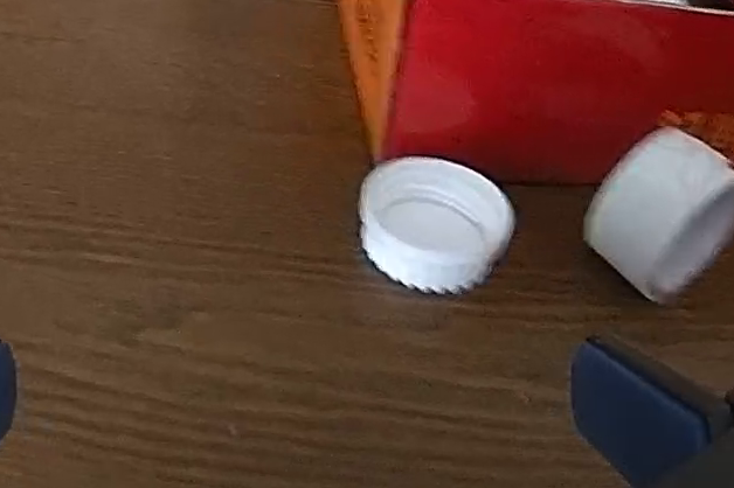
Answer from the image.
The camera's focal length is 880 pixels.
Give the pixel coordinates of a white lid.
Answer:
(x=435, y=222)
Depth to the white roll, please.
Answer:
0.220 meters
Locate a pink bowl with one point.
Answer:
no pink bowl in this image
